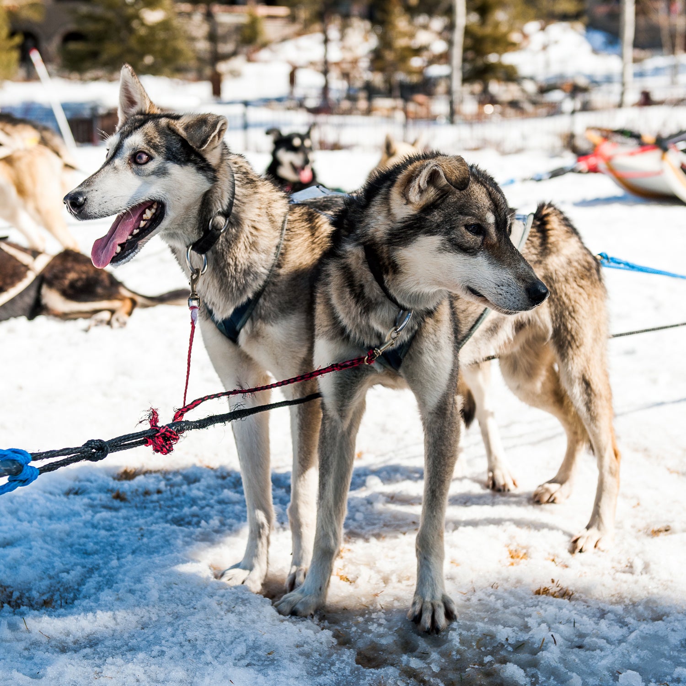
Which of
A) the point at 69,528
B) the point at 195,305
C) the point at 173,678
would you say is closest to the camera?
the point at 173,678

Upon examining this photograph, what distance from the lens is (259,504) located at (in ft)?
10.3

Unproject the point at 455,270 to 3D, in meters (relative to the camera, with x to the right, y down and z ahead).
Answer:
(0.39, -0.25, 2.40)

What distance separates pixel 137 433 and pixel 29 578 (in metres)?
1.12

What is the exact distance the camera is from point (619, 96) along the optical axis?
27.5 m

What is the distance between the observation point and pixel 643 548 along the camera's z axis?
10.4ft

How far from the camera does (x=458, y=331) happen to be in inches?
114

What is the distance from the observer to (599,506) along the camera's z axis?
333 cm

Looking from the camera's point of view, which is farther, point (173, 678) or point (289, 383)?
point (289, 383)

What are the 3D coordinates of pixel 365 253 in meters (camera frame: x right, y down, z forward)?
(0.08, -0.33, 2.60)

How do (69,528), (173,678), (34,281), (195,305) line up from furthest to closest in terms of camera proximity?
(34,281), (69,528), (195,305), (173,678)

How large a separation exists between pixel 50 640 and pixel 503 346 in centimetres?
235

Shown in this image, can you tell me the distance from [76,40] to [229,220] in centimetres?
4466

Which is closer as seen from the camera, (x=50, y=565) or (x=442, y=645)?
(x=442, y=645)

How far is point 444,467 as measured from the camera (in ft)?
8.79

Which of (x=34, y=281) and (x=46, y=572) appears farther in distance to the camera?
(x=34, y=281)

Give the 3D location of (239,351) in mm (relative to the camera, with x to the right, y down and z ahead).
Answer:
(-440, 38, 2975)

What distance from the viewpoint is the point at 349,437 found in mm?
2799

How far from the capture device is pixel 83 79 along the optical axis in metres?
32.0

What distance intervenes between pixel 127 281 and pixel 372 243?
21.0ft

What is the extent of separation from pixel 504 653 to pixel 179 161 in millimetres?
2188

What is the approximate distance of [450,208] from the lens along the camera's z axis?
2.40 m

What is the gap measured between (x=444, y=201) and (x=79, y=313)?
551cm
